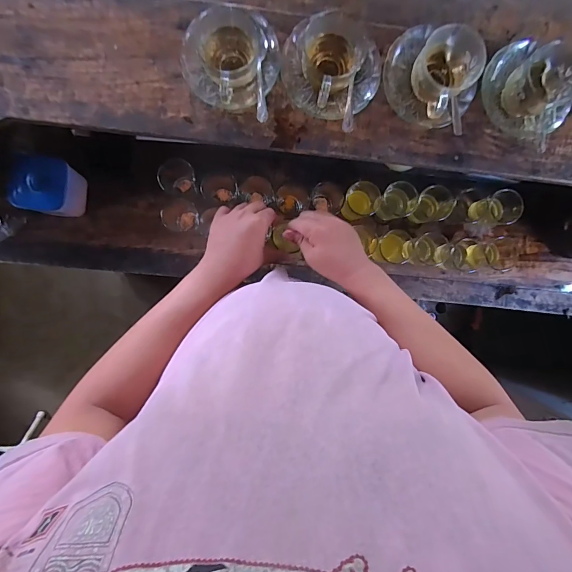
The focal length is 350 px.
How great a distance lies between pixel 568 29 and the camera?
0.663 metres

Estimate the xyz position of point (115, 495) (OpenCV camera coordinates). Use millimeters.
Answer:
(-102, 125, 209)

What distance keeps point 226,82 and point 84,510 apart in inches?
18.39

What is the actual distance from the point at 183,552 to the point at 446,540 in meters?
0.143

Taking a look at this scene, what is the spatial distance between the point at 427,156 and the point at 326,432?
442 mm

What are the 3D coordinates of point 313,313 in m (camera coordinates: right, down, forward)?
(0.030, 0.030, 0.382)

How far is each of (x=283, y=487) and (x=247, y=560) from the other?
43mm

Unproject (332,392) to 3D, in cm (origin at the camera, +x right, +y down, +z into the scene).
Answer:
(3.8, 8.7, 28.7)

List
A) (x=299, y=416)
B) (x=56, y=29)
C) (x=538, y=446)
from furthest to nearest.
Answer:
1. (x=56, y=29)
2. (x=538, y=446)
3. (x=299, y=416)

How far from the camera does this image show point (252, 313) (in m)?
0.388

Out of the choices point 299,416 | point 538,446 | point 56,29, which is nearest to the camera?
point 299,416

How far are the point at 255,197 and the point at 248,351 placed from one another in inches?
15.60

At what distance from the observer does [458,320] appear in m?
1.347

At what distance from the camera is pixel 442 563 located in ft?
0.607

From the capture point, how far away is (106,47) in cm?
49.9

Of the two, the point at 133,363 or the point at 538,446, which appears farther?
the point at 133,363

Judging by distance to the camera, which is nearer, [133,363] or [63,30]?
[133,363]

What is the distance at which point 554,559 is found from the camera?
0.197 m

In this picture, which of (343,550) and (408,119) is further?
(408,119)

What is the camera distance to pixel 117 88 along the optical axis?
504 mm

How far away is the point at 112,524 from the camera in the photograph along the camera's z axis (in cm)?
19.5

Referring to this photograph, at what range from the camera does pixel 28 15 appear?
1.610 ft

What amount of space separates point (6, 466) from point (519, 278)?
818 millimetres
